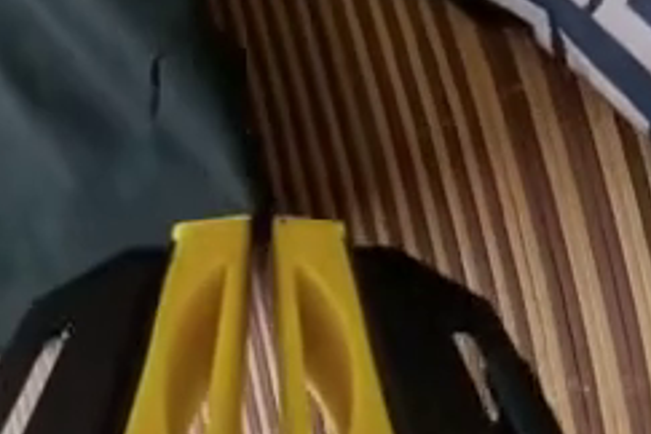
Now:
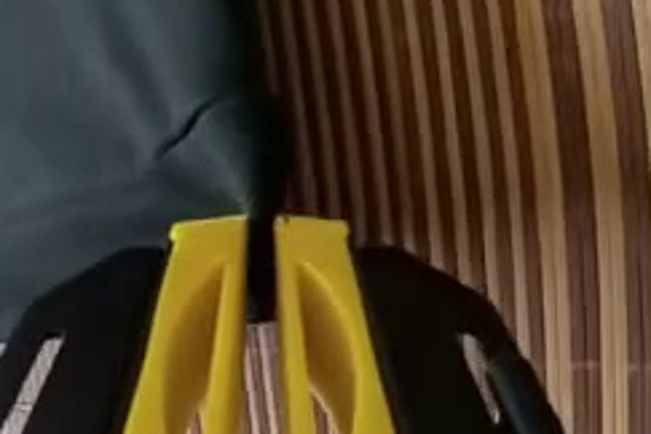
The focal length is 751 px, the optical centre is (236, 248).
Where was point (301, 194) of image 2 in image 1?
out of view
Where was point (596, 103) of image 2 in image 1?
out of view
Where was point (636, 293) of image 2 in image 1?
out of view
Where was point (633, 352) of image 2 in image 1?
out of view
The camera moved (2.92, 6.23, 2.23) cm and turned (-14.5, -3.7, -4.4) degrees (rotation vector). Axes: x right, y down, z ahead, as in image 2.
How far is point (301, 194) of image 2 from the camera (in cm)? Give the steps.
Match in image 1: out of view, so can't triangulate
Depth by eye ≈ 24.1 cm
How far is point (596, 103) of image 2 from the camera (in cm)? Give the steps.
Match in image 1: out of view, so can't triangulate
Depth by eye ≈ 18.1 cm
